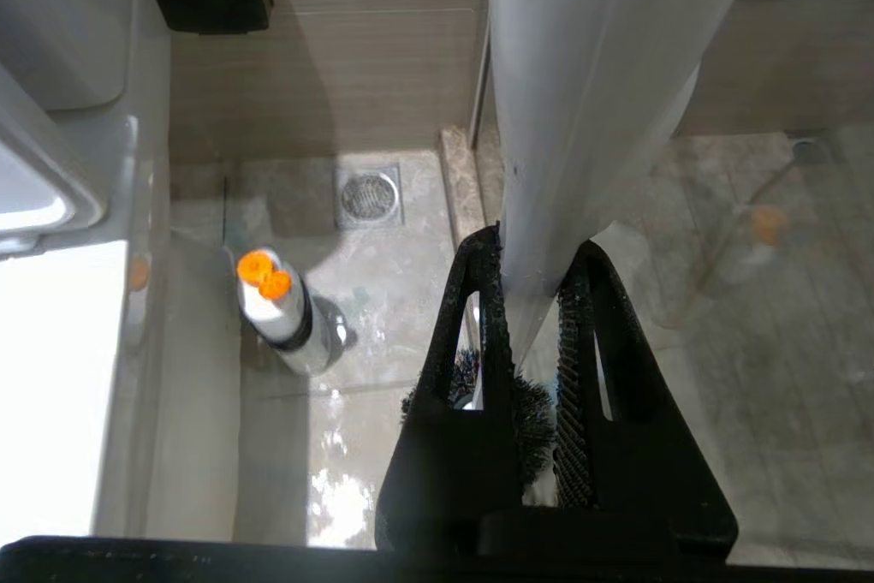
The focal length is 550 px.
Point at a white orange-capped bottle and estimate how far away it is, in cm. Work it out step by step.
Position in the image: (276, 299)
Edges: (259, 332), (307, 292)
Apparent span = sqrt((307 - 259)^2 + (332 - 292)^2) = 62 px
Physical span ≈ 6.3 cm
Depth = focal length * physical span / apparent span = 550 * 6.3 / 62 = 55.9 cm
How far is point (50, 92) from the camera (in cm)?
30.5
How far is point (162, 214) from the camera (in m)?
0.398
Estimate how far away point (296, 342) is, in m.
0.595
